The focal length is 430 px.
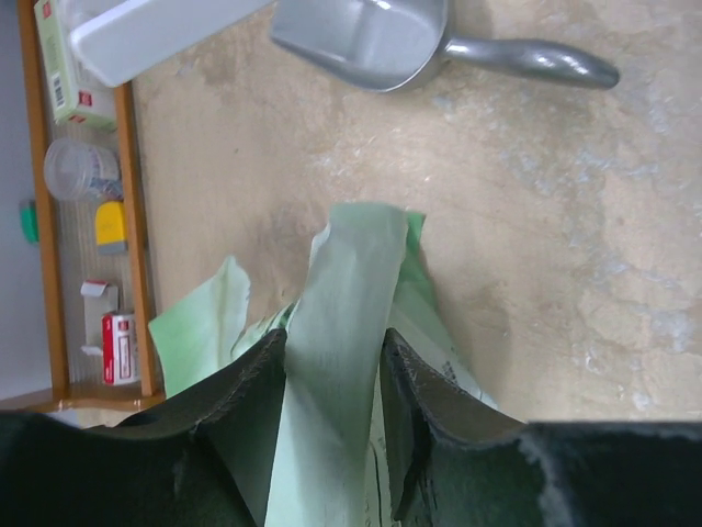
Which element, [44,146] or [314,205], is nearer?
[314,205]

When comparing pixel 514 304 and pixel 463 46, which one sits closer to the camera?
pixel 463 46

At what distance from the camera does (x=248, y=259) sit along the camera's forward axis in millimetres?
377

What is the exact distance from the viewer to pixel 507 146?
269 millimetres

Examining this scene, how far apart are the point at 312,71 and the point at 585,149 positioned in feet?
0.680

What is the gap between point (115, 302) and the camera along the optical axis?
45.8 cm

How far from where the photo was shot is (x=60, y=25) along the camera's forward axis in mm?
393

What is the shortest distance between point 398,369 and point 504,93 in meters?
0.226

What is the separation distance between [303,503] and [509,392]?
0.192m

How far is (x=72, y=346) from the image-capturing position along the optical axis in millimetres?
502

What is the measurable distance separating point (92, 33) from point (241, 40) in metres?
0.272

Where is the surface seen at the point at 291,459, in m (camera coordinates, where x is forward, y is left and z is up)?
(0.129, 0.020, -0.058)

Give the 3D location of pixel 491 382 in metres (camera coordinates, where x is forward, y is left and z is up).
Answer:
(0.284, -0.090, -0.077)

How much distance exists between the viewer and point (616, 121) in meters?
0.240

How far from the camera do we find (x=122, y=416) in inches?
18.98

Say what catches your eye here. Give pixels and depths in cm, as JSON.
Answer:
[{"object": "light green bag", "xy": [351, 286], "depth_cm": 13.5}]

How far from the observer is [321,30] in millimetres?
302

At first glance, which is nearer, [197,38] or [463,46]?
[197,38]
